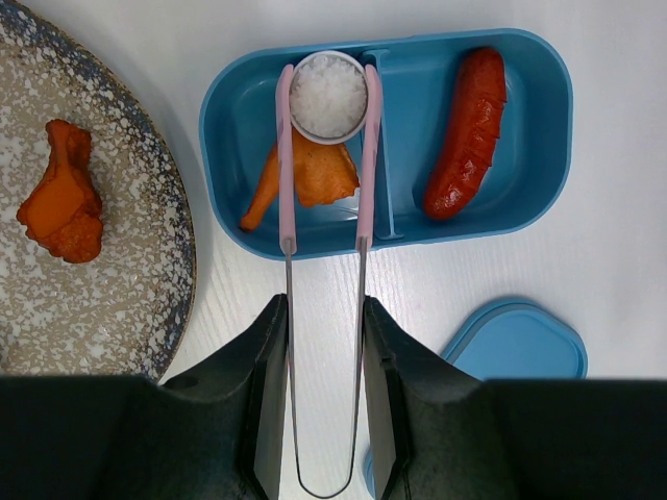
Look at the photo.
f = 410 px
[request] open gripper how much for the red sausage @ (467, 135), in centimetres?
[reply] roughly 2.8 cm
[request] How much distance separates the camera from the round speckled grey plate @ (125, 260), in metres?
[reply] roughly 0.238 m
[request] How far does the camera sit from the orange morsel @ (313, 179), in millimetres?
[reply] roughly 219 mm
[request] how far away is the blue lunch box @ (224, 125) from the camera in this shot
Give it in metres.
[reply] roughly 0.224 m
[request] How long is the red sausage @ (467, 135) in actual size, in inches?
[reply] roughly 3.6 in
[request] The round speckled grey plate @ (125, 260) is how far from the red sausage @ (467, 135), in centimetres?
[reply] roughly 20.7 cm
